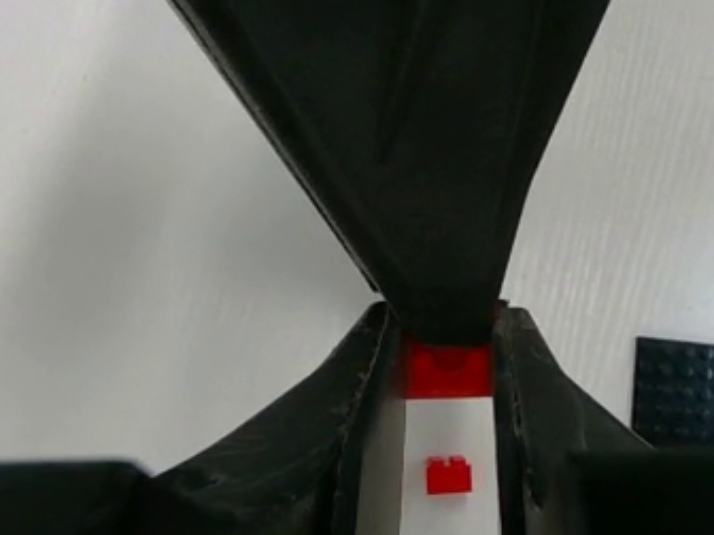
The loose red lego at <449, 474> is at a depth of 289 millimetres.
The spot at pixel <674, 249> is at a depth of 318 millimetres.
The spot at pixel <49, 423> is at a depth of 321 millimetres.
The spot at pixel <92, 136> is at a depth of 336 millimetres.
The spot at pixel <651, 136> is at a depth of 325 millimetres.
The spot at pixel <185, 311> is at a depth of 324 millimetres.
